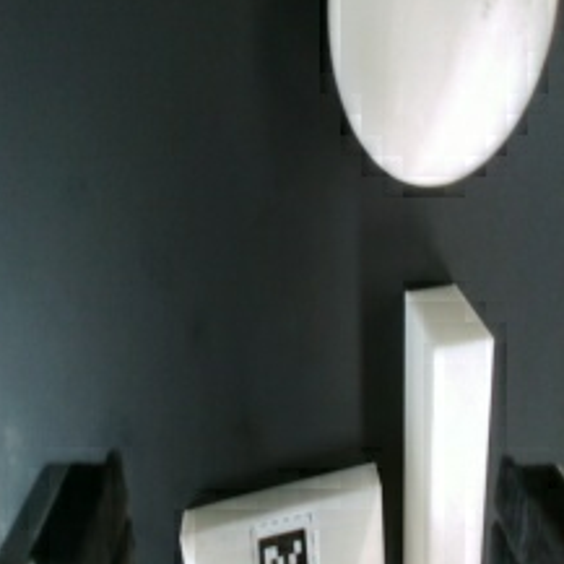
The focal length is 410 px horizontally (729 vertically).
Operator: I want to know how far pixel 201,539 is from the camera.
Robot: Approx. 17.5 cm
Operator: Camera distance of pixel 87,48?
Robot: Approx. 14.6 cm
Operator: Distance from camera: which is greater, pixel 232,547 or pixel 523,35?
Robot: Pixel 232,547
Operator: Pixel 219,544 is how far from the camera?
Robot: Approx. 17.5 cm
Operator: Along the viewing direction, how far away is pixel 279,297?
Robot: Approx. 16.7 cm
